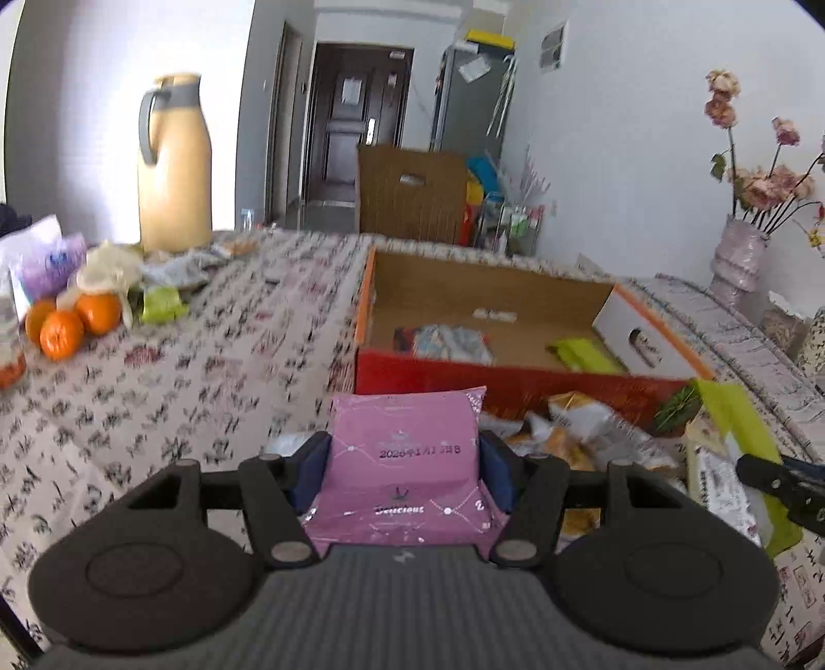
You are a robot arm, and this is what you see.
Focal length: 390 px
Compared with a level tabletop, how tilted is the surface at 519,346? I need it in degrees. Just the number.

1

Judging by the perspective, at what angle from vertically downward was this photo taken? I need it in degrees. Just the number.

61

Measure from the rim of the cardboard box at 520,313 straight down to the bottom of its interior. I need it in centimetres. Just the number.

6.7

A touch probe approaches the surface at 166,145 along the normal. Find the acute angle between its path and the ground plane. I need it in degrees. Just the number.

9

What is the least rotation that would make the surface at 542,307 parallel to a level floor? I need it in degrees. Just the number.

89

